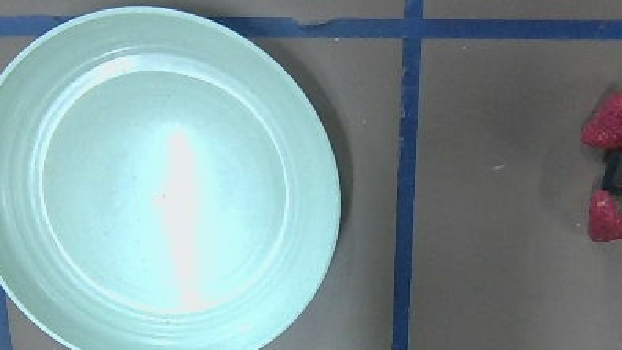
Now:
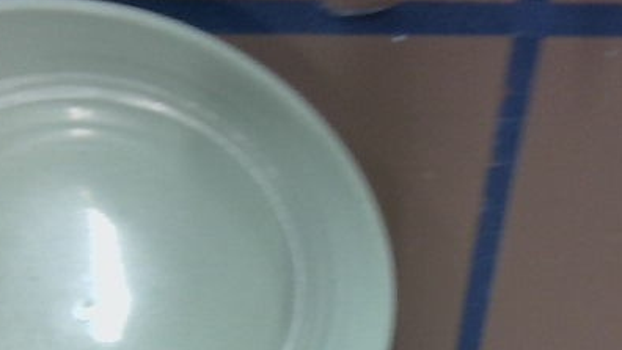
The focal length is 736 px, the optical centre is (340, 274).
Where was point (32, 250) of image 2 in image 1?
[134, 160]
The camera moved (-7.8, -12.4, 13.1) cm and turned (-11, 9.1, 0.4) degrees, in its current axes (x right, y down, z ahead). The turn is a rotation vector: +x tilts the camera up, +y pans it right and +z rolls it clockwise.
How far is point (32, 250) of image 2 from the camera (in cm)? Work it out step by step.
Same point in image 1: (134, 160)
Lens distortion: small
Without the rotation = (134, 160) rotated by (11, -9.1, -0.4) degrees = (-16, -2)
Disparity in y = -2 - 250 = -252 px
Pixels from centre = -2 - 274 = -276 px
Depth = (focal length * move down - pixels from centre * move ahead) / disparity = (736 * (-12.4) - (-276) * 13.1) / (-252) = (-9126.4 - (-3615.6)) / (-252) = -5510.8 / (-252) = 21.9 cm
